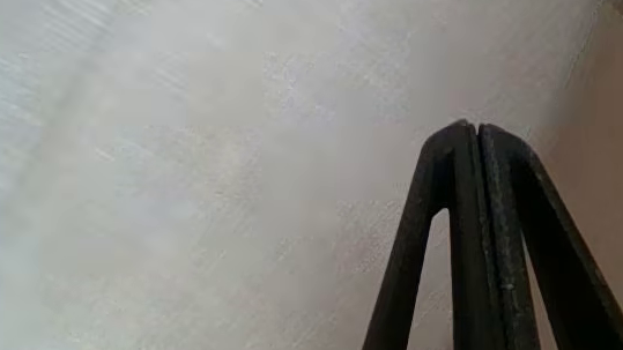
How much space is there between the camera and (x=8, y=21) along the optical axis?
29.2 cm

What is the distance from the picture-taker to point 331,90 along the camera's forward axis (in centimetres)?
29.8

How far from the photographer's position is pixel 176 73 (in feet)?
0.977

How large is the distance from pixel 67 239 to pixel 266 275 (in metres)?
0.084

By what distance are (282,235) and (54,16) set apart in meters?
0.123

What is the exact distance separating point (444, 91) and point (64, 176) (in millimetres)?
157

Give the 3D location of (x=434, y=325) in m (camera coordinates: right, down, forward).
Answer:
(0.055, 0.067, 0.328)

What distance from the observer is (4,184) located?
323 mm

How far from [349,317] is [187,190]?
9.3cm

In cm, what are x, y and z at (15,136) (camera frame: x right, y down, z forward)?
(-11.4, -1.5, 31.3)

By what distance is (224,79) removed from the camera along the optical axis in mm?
298

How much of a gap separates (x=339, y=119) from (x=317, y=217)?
0.046 m

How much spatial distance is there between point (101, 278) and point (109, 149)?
0.207ft

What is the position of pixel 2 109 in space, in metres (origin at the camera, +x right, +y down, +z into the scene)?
(-0.117, -0.025, 0.308)

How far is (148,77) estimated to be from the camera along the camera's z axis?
11.78 inches

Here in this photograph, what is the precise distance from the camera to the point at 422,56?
0.289 metres

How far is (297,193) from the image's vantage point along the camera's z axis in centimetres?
31.9

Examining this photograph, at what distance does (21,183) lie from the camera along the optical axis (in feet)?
1.057
